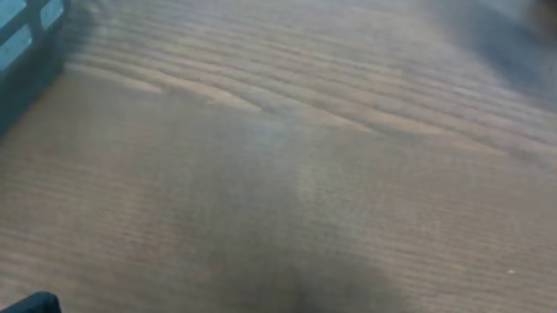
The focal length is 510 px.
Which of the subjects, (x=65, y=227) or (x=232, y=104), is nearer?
(x=65, y=227)

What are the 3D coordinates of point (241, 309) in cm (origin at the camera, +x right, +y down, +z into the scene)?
(-1.6, 6.8, 23.3)

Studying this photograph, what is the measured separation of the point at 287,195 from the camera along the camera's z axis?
276 millimetres

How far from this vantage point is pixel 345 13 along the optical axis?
1.310 feet

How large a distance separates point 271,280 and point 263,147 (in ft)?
0.278

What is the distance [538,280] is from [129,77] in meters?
0.263

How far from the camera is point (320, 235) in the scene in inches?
10.34

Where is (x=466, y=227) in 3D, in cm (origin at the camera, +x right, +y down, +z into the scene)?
(10.3, 3.9, 27.5)

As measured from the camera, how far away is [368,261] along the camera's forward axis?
25.5cm

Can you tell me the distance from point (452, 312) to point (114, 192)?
17.8cm

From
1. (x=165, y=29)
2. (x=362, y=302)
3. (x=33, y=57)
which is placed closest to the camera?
(x=362, y=302)

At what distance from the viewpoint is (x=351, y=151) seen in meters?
0.302

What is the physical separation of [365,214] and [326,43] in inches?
5.92

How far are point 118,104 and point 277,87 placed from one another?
99 millimetres

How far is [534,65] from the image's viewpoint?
0.382 metres

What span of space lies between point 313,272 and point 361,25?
21.7 cm

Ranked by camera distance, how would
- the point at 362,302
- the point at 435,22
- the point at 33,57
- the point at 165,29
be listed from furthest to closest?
the point at 435,22, the point at 165,29, the point at 33,57, the point at 362,302

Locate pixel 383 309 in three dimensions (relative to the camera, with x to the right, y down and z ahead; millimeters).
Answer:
(49, 71, 239)

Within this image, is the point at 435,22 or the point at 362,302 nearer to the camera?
the point at 362,302

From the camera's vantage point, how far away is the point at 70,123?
295 mm

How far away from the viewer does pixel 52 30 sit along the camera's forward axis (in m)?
0.287

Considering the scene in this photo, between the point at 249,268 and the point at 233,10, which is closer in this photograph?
the point at 249,268

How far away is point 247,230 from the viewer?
10.23 inches
